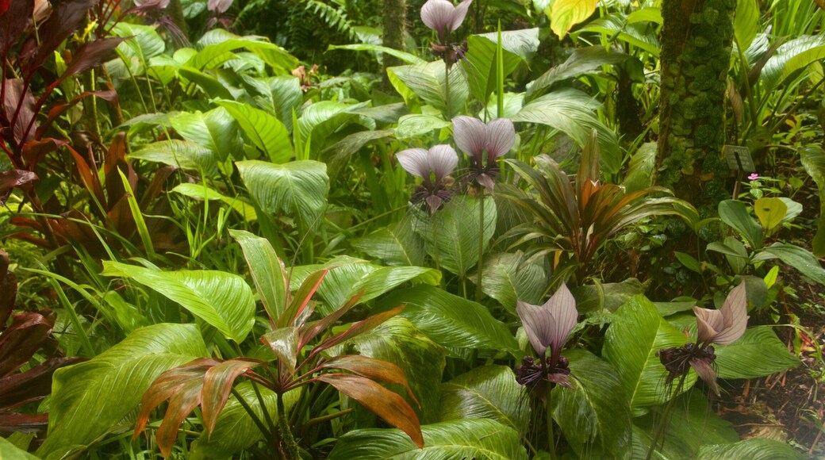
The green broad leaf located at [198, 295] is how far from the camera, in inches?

about 72.2in

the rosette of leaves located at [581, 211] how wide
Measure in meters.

about 0.457m

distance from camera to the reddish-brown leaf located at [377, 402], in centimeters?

about 149.4cm

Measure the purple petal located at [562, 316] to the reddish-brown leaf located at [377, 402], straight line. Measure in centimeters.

about 36.0cm

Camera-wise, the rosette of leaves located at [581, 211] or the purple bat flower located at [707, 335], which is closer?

the purple bat flower

